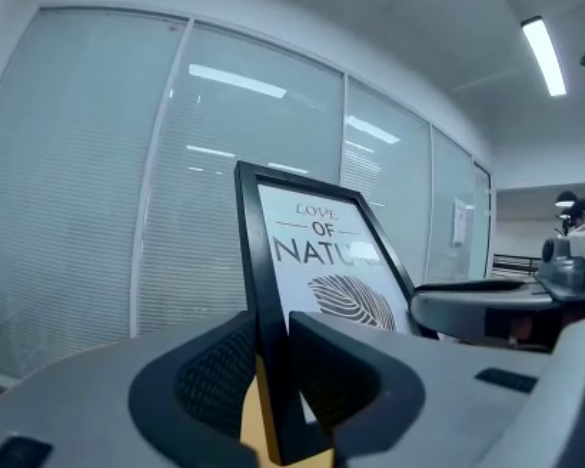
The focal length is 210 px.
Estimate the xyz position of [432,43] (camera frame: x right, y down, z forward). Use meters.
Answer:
(1.697, -2.128, 1.718)

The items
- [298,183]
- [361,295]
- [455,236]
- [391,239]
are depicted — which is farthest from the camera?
[455,236]

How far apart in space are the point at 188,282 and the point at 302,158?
3.102ft

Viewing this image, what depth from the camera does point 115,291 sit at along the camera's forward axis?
846 mm

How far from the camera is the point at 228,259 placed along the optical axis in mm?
1097

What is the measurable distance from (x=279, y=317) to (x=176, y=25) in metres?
1.580

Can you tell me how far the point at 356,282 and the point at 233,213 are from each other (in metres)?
1.008

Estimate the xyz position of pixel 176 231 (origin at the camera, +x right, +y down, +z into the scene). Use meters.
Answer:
(-0.564, -0.005, 0.969)

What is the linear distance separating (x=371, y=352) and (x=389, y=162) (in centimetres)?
178.5

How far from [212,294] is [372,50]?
2278mm

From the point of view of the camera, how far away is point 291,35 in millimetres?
1134

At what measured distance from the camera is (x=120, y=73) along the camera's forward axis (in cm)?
73.0

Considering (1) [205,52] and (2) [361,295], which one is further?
(1) [205,52]

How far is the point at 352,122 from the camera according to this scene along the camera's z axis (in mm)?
1392

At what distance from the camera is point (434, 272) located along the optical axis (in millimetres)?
1960

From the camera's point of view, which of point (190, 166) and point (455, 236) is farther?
point (455, 236)

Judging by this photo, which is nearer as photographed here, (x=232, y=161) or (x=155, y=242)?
(x=155, y=242)

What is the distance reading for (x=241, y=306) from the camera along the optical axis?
1149 mm

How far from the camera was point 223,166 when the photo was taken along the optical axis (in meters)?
1.043

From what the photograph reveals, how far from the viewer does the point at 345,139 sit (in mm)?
1369

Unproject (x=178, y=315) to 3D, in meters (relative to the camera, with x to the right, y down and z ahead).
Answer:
(-0.578, 0.434, 1.003)

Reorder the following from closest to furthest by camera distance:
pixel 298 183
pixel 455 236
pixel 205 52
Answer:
pixel 298 183
pixel 205 52
pixel 455 236

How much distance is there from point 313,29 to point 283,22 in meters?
0.253
